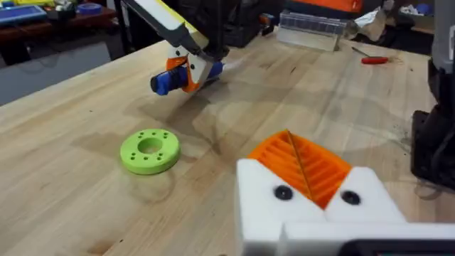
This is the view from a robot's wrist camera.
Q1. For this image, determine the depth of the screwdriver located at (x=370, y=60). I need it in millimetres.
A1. 722 millimetres

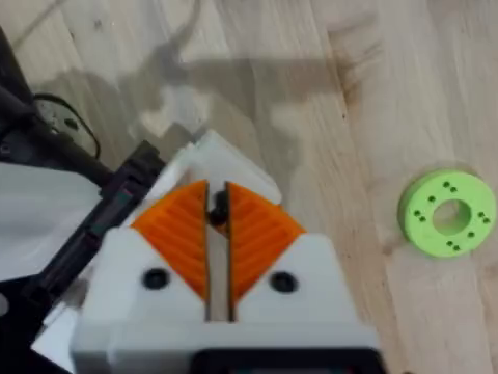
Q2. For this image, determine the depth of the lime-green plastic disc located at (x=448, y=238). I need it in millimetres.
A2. 380 millimetres

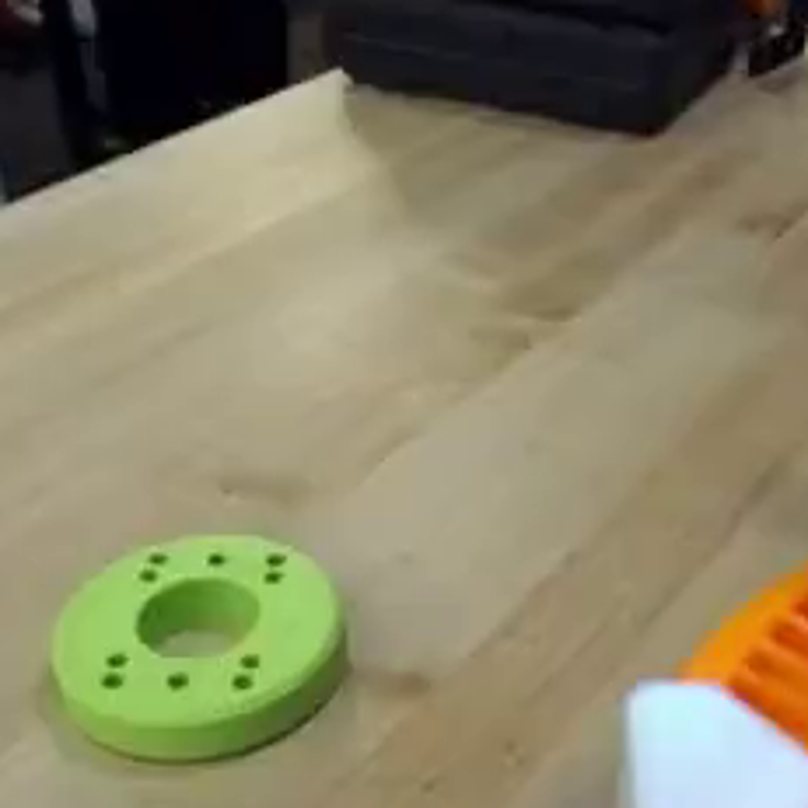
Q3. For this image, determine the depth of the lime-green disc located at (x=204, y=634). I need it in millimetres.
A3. 416 millimetres

